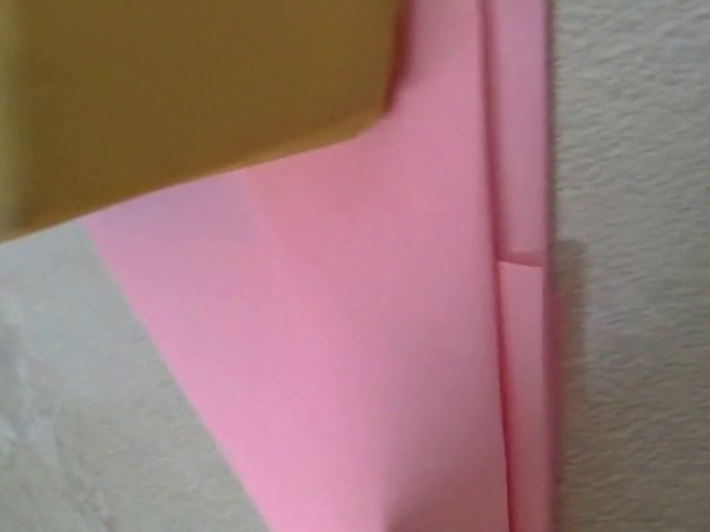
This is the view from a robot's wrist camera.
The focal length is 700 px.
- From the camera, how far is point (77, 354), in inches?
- 6.2 in
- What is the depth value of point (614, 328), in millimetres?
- 65 mm
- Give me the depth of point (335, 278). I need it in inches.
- 3.5 in
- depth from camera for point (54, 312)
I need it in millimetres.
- 161 mm
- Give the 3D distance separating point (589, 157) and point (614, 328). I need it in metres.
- 0.016 m
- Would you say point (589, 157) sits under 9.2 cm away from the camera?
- Yes
